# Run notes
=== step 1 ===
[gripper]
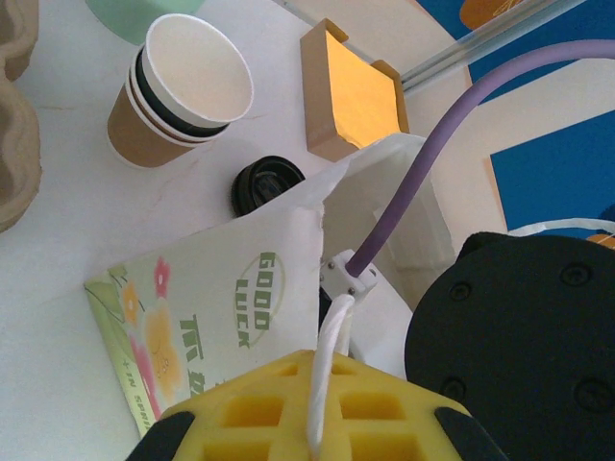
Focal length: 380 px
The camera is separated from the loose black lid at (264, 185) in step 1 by 17.0 inches.
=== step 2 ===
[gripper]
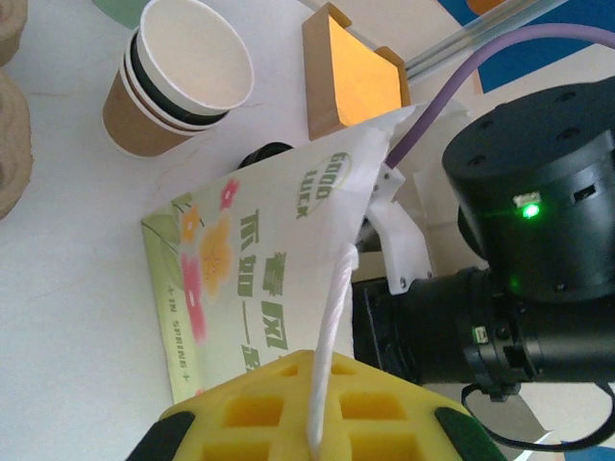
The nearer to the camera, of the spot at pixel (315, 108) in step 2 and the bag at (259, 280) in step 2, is the bag at (259, 280) in step 2.
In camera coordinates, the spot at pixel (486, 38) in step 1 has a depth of 30.0 inches.
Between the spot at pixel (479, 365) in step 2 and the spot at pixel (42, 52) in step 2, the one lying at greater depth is the spot at pixel (42, 52) in step 2.
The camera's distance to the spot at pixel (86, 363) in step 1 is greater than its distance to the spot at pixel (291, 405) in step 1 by 9.0 inches.
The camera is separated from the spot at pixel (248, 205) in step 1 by 16.2 inches.
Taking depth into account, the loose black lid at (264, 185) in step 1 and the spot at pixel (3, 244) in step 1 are 9.5 inches apart.
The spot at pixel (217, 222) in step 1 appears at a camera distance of 16.3 inches.
